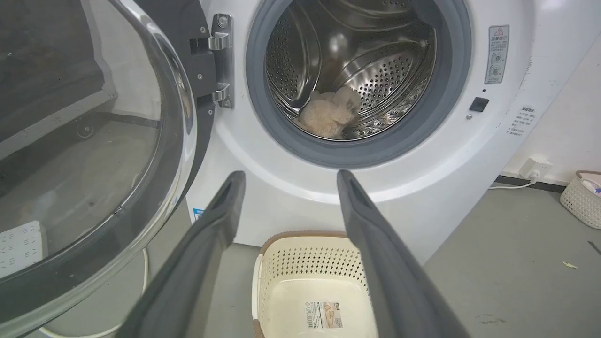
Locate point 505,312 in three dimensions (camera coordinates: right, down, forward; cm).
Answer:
(55.0, 39.7, 56.8)

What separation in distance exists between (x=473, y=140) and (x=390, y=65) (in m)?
0.396

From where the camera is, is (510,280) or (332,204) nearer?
(332,204)

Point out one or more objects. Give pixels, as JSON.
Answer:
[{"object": "small woven basket", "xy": [581, 196]}]

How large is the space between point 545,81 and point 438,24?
6.88 inches

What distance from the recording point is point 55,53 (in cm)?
17.2

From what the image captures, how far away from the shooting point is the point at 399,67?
2.251 ft

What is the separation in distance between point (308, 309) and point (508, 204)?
95.6 cm

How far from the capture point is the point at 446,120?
379 mm

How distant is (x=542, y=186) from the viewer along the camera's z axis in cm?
103.4

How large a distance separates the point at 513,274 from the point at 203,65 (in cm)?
98.4

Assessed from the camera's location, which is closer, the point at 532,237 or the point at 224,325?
the point at 224,325

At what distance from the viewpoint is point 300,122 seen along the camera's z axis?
1.897 ft

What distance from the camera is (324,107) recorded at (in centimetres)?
55.2

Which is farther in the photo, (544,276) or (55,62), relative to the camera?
(544,276)

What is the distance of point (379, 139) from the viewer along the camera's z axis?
45.9cm

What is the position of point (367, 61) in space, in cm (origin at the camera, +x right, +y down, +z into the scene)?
(20.9, -30.4, 68.3)

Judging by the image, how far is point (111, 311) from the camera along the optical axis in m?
0.467
